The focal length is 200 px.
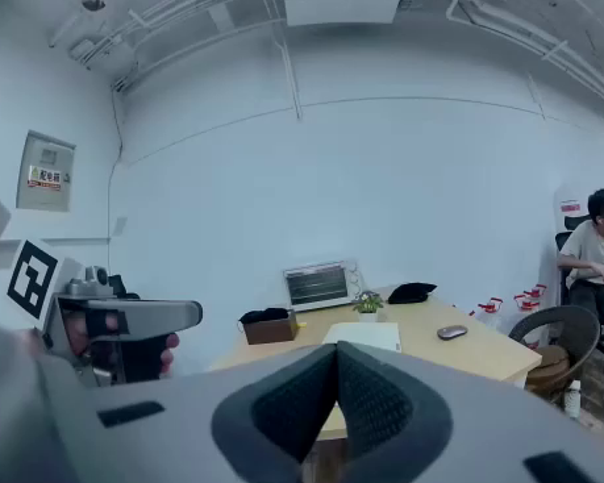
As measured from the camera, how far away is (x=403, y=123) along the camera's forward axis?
1.194 m

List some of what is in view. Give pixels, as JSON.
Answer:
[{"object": "seated person", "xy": [602, 270]}]

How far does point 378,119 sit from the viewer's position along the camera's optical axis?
4.004 ft

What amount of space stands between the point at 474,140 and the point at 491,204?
21.30 inches

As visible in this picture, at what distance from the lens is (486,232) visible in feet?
3.640

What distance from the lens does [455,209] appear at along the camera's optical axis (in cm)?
114.9

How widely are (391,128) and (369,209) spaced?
634 millimetres

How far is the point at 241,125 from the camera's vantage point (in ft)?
4.468

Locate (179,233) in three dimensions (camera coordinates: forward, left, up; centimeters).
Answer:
(143.2, 93.3, 6.2)

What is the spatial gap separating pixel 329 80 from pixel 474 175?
132.8cm

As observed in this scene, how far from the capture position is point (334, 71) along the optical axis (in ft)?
4.131

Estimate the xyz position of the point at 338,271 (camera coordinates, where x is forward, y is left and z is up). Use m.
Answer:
(1.019, -0.192, -0.160)

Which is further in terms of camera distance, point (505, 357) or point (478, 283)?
point (478, 283)

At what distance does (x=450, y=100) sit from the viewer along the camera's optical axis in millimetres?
1126

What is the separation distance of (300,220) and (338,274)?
0.467 metres

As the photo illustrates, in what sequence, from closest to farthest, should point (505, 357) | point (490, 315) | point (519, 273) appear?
point (505, 357)
point (490, 315)
point (519, 273)

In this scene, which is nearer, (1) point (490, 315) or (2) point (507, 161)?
(1) point (490, 315)

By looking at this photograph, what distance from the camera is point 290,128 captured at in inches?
51.57
